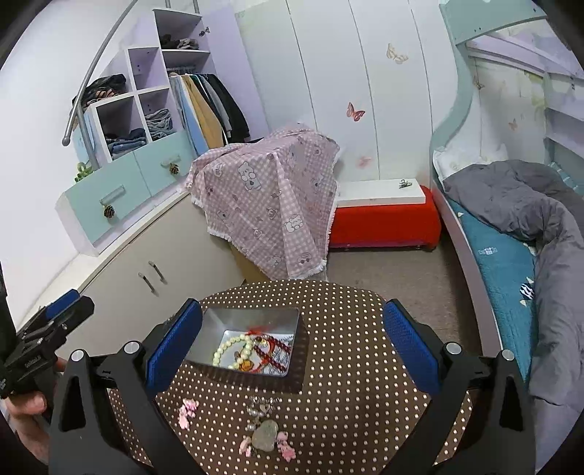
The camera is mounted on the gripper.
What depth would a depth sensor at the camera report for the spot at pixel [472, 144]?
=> Seen from the camera, the spot at pixel [472, 144] lies at a depth of 103.3 cm.
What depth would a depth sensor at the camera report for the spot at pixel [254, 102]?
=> Seen from the camera, the spot at pixel [254, 102] lies at a depth of 130.7 cm.
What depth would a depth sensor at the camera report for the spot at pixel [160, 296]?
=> Seen from the camera, the spot at pixel [160, 296] lies at a depth of 81.0 cm.
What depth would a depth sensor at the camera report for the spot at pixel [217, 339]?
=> Seen from the camera, the spot at pixel [217, 339] lies at a depth of 31.0 cm.
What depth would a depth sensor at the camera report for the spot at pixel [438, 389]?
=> Seen from the camera, the spot at pixel [438, 389] lies at a depth of 4.7 cm.
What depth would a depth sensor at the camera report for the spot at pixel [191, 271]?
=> Seen from the camera, the spot at pixel [191, 271] lies at a depth of 99.0 cm.
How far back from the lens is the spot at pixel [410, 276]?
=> The distance from the camera to the spot at pixel [410, 276] is 117.9 cm.
